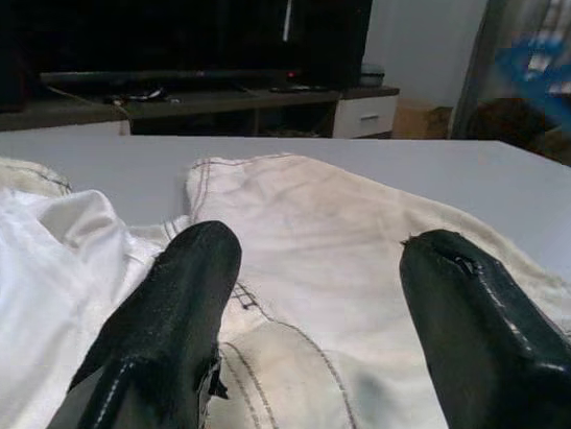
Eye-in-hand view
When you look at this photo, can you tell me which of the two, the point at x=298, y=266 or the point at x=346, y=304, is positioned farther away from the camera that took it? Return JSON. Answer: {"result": "point at x=298, y=266"}
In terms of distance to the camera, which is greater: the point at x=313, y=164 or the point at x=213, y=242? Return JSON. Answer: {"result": "point at x=313, y=164"}
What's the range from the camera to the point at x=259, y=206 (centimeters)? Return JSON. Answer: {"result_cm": 45.0}
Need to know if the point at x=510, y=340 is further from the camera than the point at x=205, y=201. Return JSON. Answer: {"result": false}
